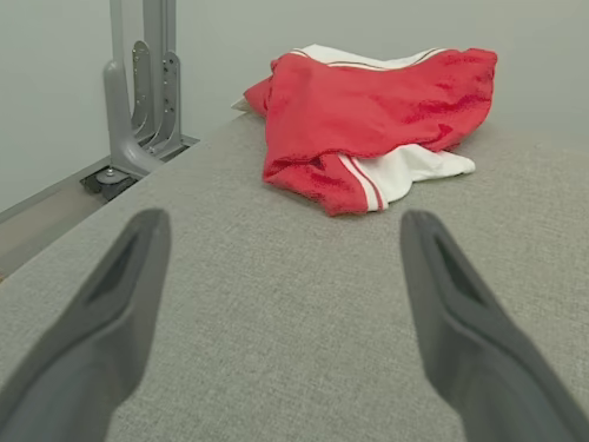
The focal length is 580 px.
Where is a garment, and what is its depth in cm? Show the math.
Pixel: (365, 117)
Opposite edges: (265, 128), (469, 134)
Size in the image = √((469 − 265)² + (134 − 128)²) = 204 px
Real size ≈ 15.1 cm
Distance = focal length × real size ÷ size in the image = 580 × 15.1 ÷ 204 = 42.9 cm
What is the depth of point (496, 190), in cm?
38.4
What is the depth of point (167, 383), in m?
0.243
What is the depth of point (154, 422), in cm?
23.0
